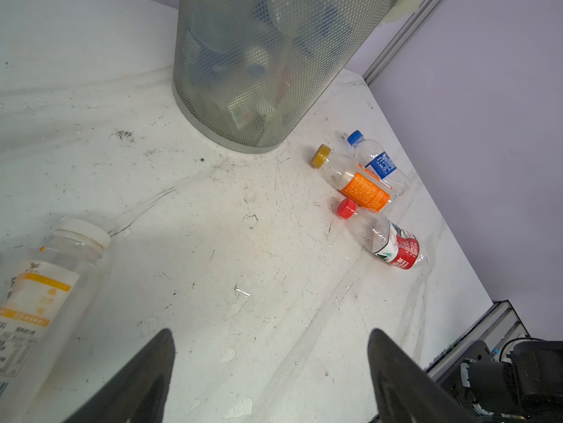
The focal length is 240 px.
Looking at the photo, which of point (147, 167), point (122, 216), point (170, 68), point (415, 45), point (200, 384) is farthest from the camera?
point (415, 45)

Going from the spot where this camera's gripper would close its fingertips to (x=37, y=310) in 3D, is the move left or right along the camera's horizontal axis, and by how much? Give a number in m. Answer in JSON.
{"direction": "left", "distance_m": 0.161}

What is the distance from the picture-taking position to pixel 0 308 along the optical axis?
14.8 cm

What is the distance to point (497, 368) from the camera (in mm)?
367

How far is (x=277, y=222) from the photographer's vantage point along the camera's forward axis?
0.36 metres

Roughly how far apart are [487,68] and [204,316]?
0.80 meters

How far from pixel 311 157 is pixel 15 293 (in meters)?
0.43

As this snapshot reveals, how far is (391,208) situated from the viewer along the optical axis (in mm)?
537

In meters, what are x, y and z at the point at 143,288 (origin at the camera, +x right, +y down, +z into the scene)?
(-0.141, 0.074, 0.239)

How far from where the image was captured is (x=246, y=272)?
301mm

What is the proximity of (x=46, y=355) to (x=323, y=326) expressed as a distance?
27.7 cm

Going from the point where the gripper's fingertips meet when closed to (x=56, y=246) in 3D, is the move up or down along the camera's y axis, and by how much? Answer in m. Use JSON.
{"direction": "up", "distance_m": 0.024}

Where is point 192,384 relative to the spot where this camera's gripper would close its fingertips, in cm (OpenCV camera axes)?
(-8.1, 10.5, 13.1)

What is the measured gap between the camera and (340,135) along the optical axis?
0.56 m

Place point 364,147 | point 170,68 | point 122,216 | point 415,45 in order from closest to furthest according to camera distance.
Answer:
point 122,216
point 170,68
point 364,147
point 415,45

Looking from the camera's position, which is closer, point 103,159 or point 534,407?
point 103,159

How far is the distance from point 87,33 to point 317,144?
41.3 centimetres

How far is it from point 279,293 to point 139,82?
1.144 feet

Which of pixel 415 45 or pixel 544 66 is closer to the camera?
pixel 544 66

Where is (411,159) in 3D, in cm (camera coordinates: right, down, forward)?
(40.5, -15.3, 75.8)

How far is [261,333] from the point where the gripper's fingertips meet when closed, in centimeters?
20.3

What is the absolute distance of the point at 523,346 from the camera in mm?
347

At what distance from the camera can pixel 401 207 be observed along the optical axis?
55.7 centimetres

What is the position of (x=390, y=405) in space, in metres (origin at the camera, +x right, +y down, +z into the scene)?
(0.037, 0.062, 0.083)

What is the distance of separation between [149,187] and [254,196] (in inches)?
5.57

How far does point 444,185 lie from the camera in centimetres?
69.1
